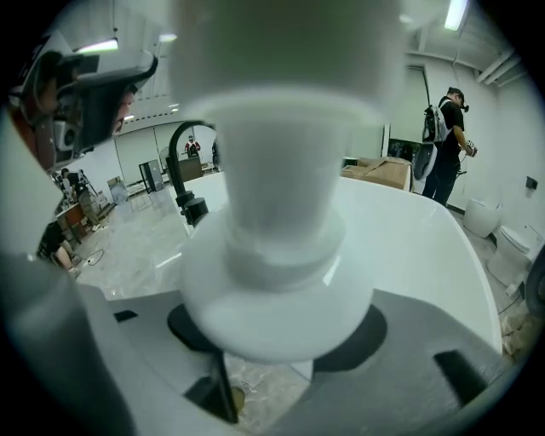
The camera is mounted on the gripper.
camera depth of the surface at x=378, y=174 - 109.9 centimeters
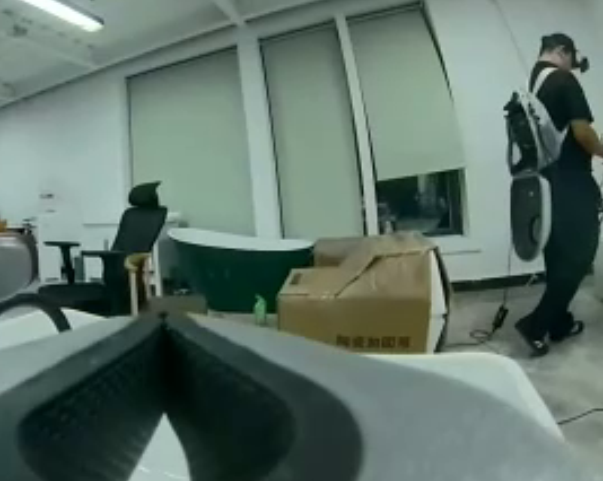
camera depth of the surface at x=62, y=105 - 368.5 centimeters
